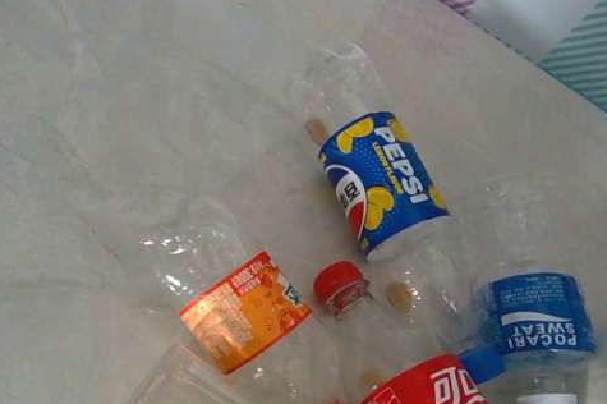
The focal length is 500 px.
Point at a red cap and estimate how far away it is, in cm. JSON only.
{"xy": [343, 274], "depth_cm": 29.5}
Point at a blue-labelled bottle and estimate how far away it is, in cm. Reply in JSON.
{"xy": [530, 301], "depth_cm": 28.7}
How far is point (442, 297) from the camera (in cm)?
28.8
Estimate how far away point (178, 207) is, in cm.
31.8
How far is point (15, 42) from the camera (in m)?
0.34
